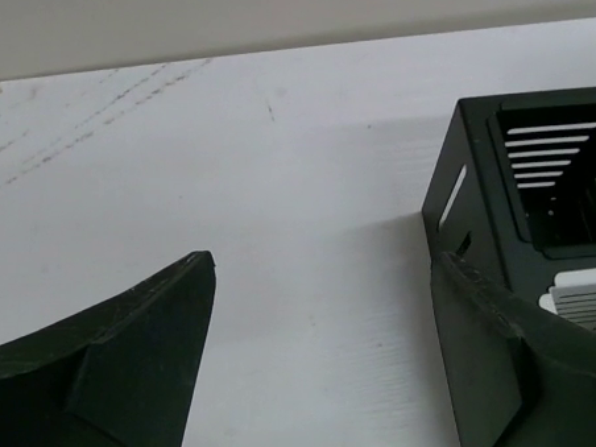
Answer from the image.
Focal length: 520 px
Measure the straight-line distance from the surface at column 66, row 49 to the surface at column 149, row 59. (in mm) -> 63 millimetres
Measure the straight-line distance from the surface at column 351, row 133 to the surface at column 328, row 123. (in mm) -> 20 millimetres
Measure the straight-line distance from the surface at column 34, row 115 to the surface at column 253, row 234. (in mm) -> 211 millimetres
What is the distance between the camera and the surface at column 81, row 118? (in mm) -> 424 millimetres
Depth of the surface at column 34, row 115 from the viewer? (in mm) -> 427 millimetres
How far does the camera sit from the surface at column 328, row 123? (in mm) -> 408 millimetres
